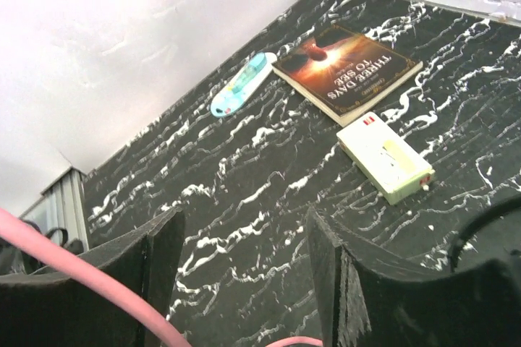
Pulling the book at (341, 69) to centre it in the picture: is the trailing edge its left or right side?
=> Right
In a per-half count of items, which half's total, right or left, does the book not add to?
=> Left
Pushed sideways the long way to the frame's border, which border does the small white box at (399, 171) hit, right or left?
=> Left
